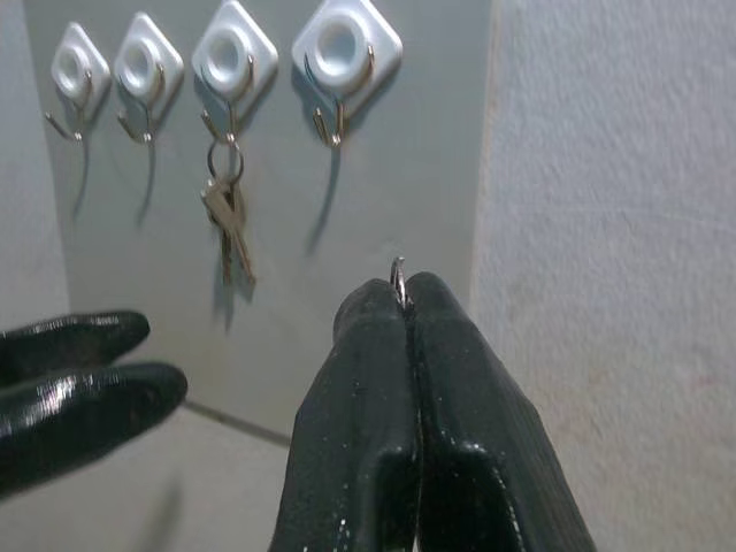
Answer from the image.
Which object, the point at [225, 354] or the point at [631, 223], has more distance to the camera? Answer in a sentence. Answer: Comparing the point at [225, 354] with the point at [631, 223], the object at greater depth is the point at [225, 354].
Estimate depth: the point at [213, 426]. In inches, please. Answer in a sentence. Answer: As far as I can tell, the point at [213, 426] is 10.4in from the camera.
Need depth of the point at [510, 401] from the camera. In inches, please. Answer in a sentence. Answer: As far as I can tell, the point at [510, 401] is 2.4in from the camera.
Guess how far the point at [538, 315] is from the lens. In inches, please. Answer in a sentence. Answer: From where the picture was taken, the point at [538, 315] is about 6.7in away.
